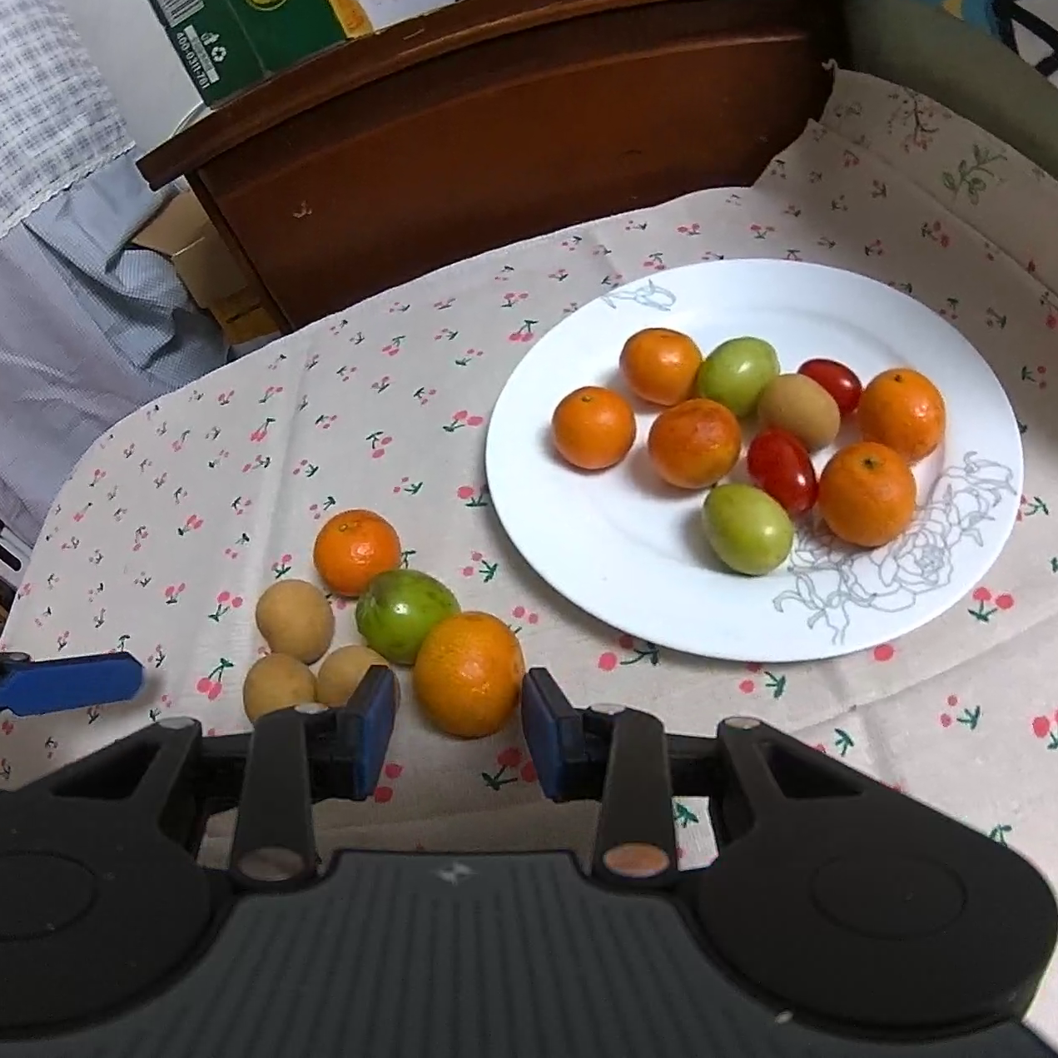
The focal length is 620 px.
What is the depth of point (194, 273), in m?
0.556
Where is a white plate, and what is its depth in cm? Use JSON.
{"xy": [620, 541], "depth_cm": 19.2}
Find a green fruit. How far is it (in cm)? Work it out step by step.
Pixel: (403, 605)
Edges: (369, 647), (431, 577)
Span in pixels = sqrt((431 - 369)^2 + (647 - 577)^2) = 94 px
Actual span: about 2.9 cm
Depth = focal length * actual span / span in pixels = 620 * 2.9 / 94 = 19.1 cm
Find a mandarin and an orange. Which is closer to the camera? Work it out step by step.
Mandarin: at (593, 420), depth: about 20.6 cm
Orange: at (468, 665), depth: about 16.3 cm
Comparison: 16.3 < 20.6
Closer: orange
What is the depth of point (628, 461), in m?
0.217
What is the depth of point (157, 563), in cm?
29.5
